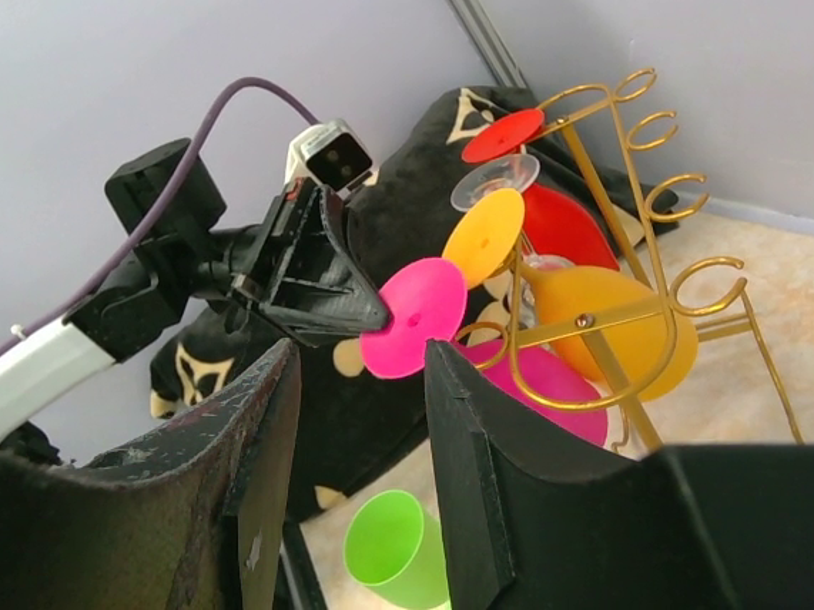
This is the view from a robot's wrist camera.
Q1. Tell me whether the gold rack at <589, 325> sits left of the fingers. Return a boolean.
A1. False

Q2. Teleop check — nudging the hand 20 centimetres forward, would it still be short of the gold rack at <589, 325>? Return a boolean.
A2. False

